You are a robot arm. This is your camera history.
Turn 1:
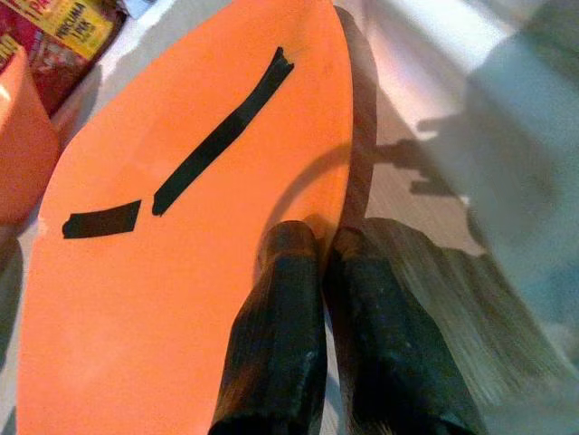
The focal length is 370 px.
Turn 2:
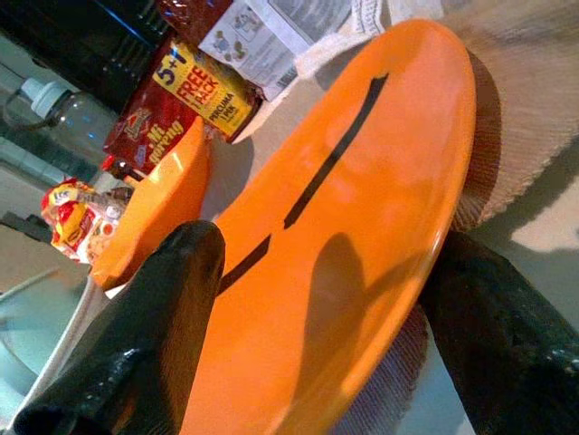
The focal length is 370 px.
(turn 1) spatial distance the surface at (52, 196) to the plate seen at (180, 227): 0.157m.
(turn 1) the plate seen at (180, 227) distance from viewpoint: 0.153m.
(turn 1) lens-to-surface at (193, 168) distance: 0.166m.
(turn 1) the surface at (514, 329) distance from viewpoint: 0.082m.
